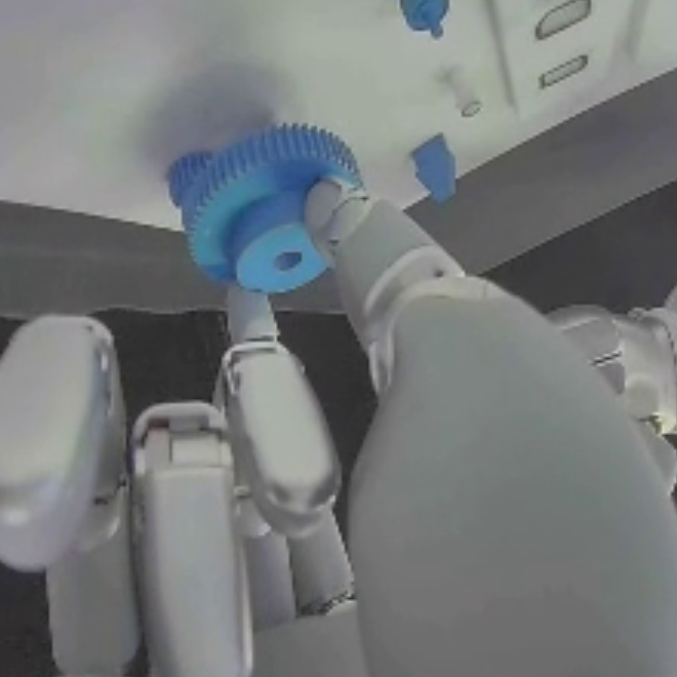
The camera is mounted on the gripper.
### I want to know how far point 41,210 is from the camera.
14.6 cm.

### Which is closest to the camera between point 293,90 and point 7,290?
Point 293,90.

### Camera-to-point 632,41 range?
15.1 cm.

### Check: point 586,161 nearer than 13 cm to camera? Reply YES or NO.
NO.

